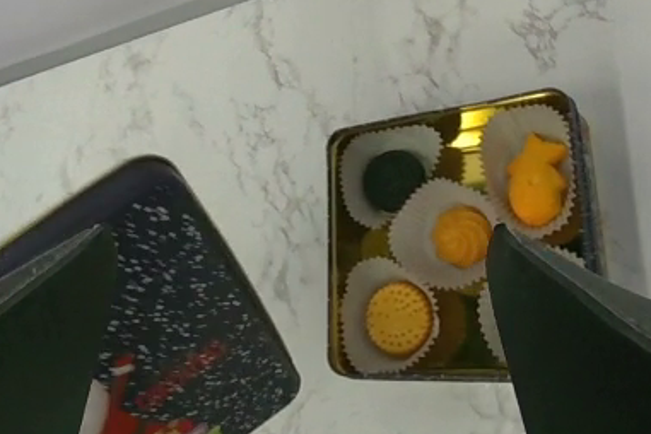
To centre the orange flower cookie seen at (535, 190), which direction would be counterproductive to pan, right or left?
left
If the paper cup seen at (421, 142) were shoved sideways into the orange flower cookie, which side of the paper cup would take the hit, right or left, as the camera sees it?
right
